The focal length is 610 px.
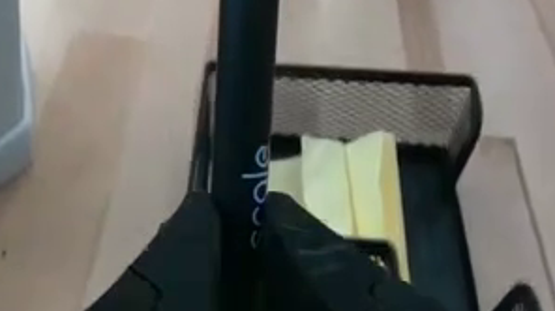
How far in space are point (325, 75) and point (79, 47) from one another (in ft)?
0.46

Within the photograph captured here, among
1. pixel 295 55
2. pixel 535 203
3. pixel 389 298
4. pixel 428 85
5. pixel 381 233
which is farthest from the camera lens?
pixel 295 55

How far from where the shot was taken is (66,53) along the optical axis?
11.87 inches

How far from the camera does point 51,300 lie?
224 mm

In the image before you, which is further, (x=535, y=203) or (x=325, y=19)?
(x=325, y=19)

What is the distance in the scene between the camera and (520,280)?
0.25m

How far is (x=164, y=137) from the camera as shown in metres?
0.28

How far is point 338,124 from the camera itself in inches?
10.24

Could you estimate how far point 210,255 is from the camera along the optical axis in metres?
0.08

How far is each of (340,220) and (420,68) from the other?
0.422 feet

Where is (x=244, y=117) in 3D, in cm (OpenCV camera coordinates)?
(-0.5, -0.6, 9.7)

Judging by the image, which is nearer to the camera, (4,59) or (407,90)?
(4,59)

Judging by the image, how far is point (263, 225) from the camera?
0.306ft

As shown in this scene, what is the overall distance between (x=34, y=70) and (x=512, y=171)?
0.751 ft

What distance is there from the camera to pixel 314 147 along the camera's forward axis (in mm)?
238

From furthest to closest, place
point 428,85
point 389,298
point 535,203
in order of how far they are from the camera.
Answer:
point 535,203 → point 428,85 → point 389,298

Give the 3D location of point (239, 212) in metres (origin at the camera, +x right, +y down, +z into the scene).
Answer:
(-0.006, 0.009, 0.097)

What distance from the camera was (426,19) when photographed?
1.109 ft

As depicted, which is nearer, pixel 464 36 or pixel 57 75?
pixel 57 75

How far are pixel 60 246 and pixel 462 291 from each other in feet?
0.51

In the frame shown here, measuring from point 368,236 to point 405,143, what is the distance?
0.07 m

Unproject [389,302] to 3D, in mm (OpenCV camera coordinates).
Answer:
(12, 16, 70)

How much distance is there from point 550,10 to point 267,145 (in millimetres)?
301
